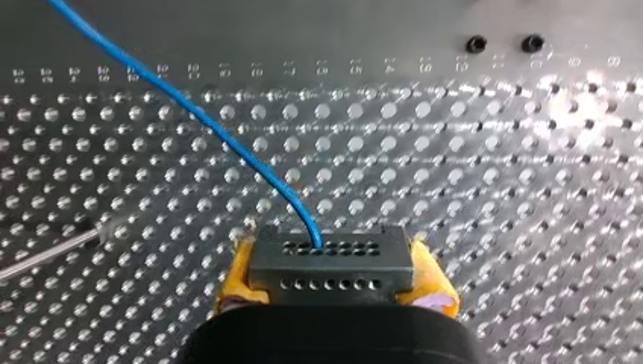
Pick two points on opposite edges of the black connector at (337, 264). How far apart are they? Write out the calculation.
Real size ≈ 4.3 cm
Opposite edges: (249, 264), (411, 264)
Size in pixels = 411 - 249 = 162 px
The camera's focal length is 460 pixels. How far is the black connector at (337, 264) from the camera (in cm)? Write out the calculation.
Depth = focal length * real size / size in pixels = 460 * 4.3 / 162 = 12.2 cm
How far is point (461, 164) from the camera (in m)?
0.272
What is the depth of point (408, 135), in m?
0.272
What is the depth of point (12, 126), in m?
0.307
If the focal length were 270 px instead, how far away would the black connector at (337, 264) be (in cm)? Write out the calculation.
Depth = focal length * real size / size in pixels = 270 * 4.3 / 162 = 7.2 cm
